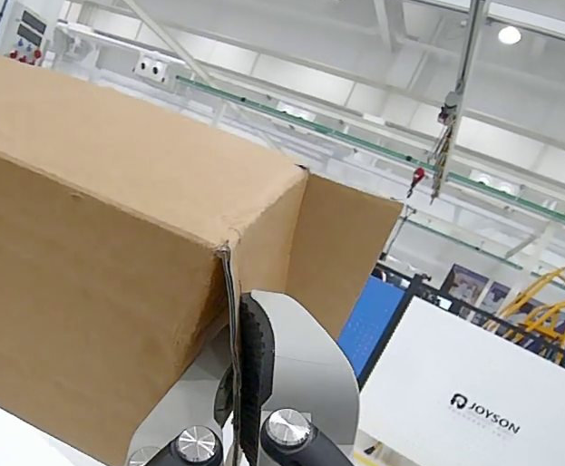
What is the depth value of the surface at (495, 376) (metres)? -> I'd estimate 2.43 m.
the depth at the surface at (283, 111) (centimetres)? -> That's 596 cm.
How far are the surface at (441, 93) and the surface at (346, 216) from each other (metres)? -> The distance is about 5.60 m.
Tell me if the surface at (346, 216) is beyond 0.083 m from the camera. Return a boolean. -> true
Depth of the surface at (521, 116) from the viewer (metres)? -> Around 5.04 m.
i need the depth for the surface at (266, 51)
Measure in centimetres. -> About 577 cm.
